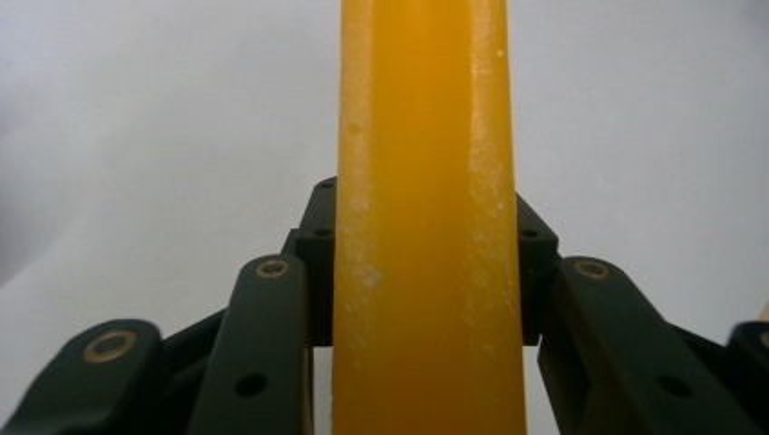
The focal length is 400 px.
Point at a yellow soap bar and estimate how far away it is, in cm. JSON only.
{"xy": [428, 348], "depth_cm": 7.0}
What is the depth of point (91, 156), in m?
0.174
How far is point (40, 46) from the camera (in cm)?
18.0
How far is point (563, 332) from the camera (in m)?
0.076
